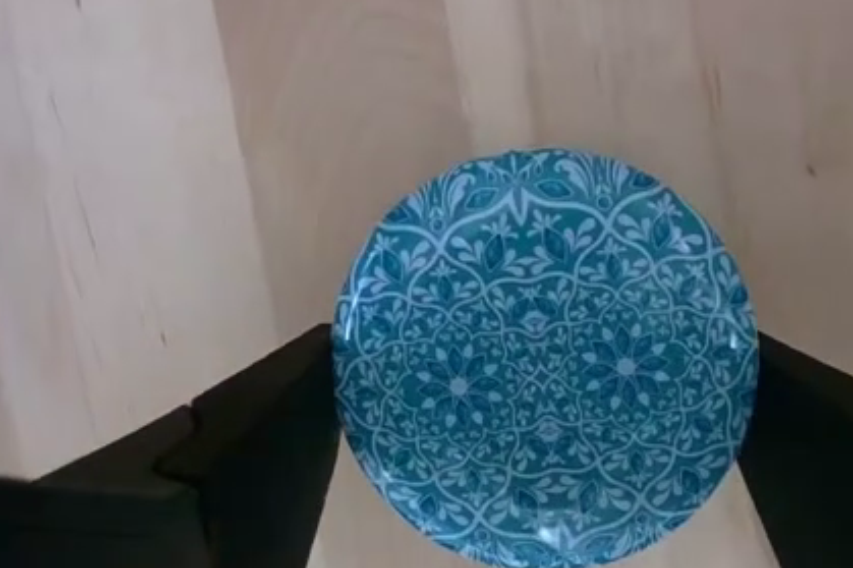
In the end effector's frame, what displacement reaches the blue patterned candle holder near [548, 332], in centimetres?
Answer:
0.1 cm right, 1.3 cm up and 1.7 cm back
